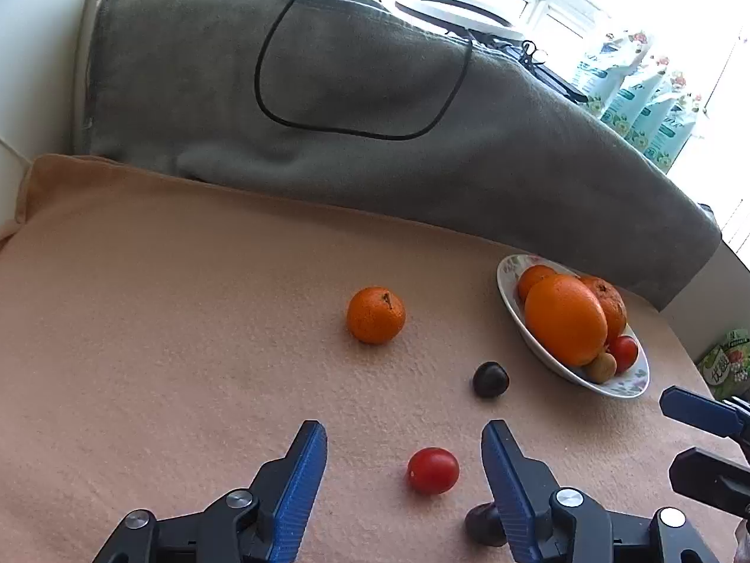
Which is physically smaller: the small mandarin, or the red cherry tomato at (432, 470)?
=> The red cherry tomato.
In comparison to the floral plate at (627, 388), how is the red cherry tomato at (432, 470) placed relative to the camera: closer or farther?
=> Closer.
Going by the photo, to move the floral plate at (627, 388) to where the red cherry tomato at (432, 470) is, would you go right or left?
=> Left.
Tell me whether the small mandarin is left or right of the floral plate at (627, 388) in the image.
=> Left.
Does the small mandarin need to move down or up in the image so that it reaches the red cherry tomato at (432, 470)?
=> Down.
